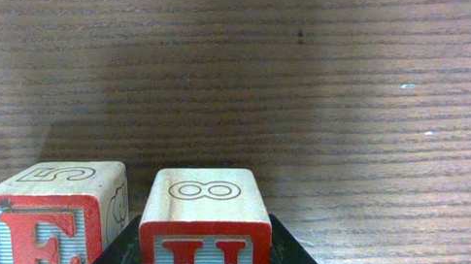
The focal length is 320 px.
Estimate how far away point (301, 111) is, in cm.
10.2
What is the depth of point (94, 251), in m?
0.076
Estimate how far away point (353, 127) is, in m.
0.103
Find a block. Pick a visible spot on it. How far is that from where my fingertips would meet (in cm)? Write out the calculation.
Where the fingertips would meet: pixel (196, 234), depth ≈ 9.5 cm
Block: pixel (204, 227), depth ≈ 7.0 cm
Ahead = object depth − fingertip depth = 7.0 − 9.5 = -2.5 cm
Right of the fingertips ≈ 0.2 cm
Down from the fingertips ≈ -1.1 cm
Total distance = √(ahead² + right² + down²) = √((-2.5)² + 0.2² + (-1.1)²) = 2.7 cm
